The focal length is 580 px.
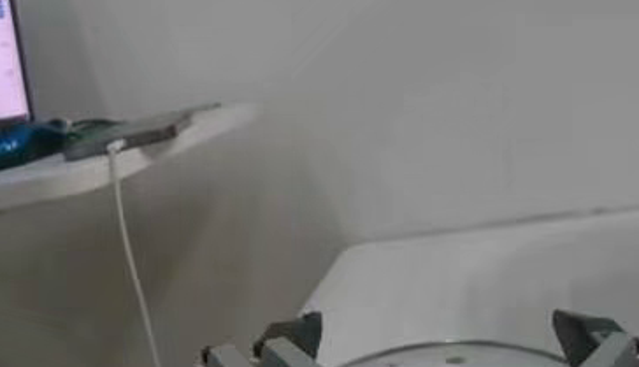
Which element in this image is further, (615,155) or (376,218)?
(376,218)

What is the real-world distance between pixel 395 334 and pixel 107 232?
0.560 metres

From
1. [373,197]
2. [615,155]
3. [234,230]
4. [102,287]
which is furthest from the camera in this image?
[102,287]

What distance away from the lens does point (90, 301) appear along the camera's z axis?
0.963m

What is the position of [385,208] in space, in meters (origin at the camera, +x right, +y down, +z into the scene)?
(0.089, 0.033, 0.760)

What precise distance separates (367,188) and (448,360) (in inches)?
13.79

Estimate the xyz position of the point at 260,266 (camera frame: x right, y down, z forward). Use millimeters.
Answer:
(-80, 118, 845)

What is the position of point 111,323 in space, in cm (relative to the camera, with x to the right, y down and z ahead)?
(-32.2, 22.1, 96.1)

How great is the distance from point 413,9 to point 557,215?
307mm

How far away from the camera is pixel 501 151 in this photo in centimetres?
69.1

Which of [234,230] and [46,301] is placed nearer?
[234,230]

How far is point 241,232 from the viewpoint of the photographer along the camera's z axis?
84.1 centimetres

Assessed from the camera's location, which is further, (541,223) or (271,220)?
(271,220)

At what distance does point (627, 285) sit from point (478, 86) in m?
0.297

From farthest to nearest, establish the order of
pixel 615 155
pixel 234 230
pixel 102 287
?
pixel 102 287, pixel 234 230, pixel 615 155

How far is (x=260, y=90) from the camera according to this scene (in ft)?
2.547

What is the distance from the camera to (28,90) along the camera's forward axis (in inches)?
30.84

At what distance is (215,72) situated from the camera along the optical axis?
79.1 centimetres

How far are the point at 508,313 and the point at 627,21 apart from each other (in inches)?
14.30

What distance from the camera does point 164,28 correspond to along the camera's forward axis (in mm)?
800

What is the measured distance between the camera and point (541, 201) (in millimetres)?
689

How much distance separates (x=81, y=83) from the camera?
2.834ft

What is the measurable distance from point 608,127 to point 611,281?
0.738ft
